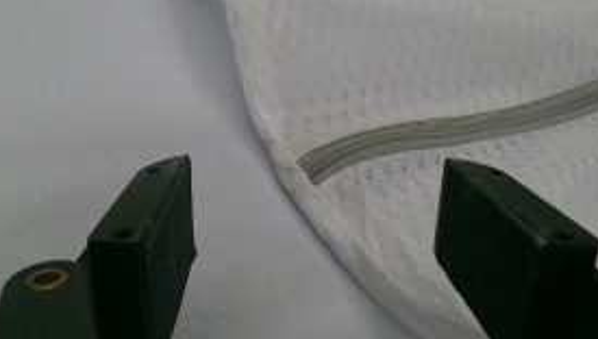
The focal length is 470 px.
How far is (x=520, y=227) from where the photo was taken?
0.260ft

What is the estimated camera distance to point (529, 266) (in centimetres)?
7.7

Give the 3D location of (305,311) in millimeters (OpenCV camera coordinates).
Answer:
(2, 46, 150)

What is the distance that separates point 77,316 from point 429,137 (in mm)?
170

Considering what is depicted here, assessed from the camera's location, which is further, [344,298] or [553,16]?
[553,16]

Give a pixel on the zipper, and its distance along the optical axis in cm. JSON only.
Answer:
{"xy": [507, 120], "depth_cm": 22.1}

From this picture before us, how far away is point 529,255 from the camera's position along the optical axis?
77 mm

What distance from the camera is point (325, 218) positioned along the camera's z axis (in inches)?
6.46

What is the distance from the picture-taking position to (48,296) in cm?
6.2

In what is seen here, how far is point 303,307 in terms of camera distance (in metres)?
0.151

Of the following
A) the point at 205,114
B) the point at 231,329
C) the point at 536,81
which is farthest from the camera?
the point at 536,81

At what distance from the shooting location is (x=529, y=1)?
0.276 metres

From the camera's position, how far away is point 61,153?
6.22 inches

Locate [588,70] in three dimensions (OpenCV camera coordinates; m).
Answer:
(0.147, -0.050, 0.251)

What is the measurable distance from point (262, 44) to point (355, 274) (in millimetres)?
101

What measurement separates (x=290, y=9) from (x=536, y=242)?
15.8cm

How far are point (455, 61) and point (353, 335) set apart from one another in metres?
0.139

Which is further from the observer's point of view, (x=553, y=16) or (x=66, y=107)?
(x=553, y=16)
